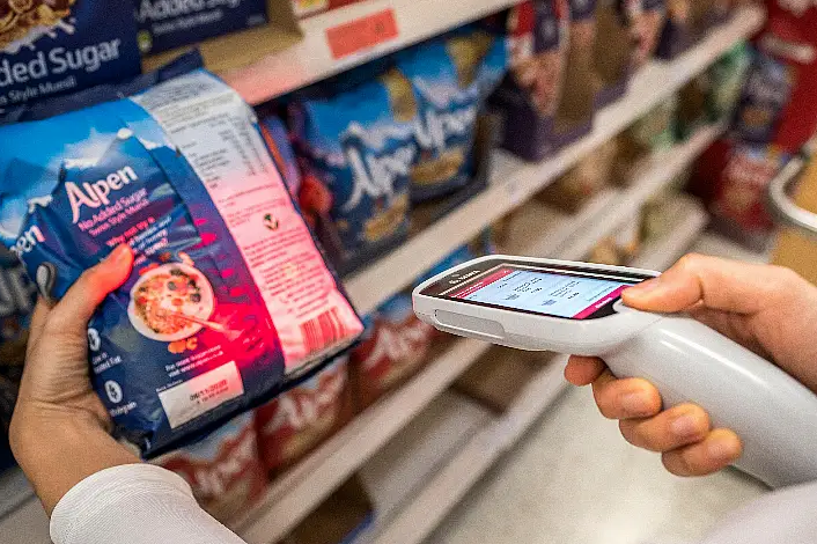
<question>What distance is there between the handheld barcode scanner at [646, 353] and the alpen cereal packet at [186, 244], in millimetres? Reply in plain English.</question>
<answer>227 mm or so.</answer>
